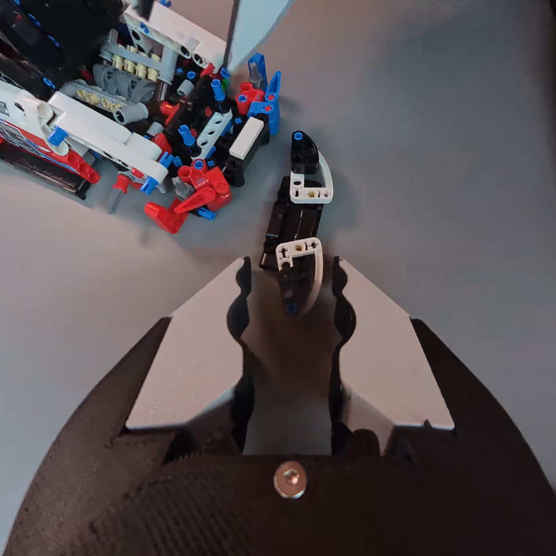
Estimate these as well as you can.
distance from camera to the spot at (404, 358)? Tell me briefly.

Depth: 7.7 cm.

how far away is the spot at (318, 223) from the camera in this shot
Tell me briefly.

Somewhere near 15.7 cm.

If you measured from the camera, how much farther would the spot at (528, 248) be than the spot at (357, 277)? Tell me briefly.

by 3.5 cm

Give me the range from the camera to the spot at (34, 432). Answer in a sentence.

I'd estimate 14.4 cm.

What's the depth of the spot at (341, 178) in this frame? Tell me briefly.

Estimated at 17.2 cm.

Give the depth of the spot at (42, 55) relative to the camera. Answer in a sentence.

The depth is 13.7 cm.

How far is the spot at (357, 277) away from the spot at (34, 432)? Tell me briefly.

About 17.3 cm apart.

